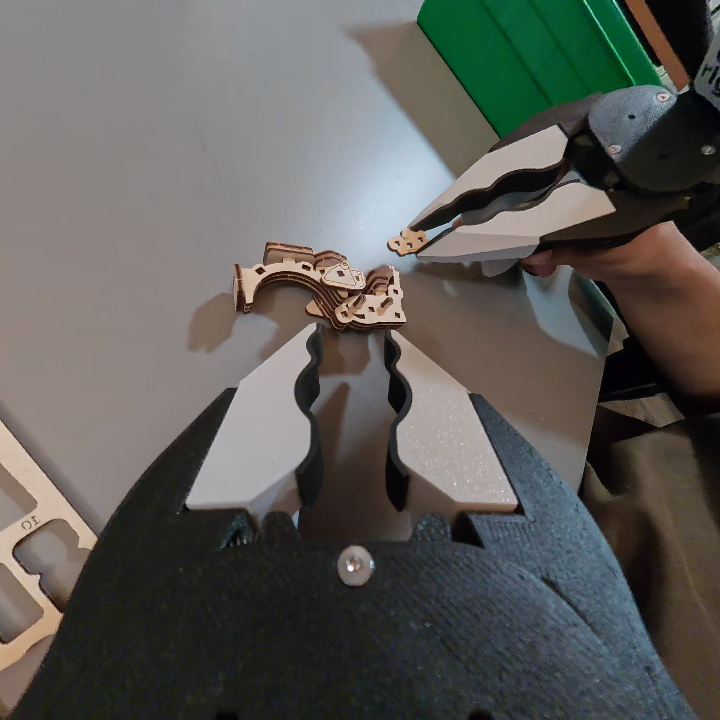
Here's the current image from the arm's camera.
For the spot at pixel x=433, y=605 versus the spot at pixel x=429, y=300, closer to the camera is the spot at pixel x=433, y=605.
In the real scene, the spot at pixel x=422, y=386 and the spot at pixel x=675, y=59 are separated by 1696 mm, point to point.
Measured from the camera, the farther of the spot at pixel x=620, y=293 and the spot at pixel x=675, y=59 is the spot at pixel x=675, y=59.
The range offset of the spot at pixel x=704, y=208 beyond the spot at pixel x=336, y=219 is 1042 mm.
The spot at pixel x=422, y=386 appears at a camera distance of 97 mm.
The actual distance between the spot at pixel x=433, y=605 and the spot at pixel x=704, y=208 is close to 1940 mm.
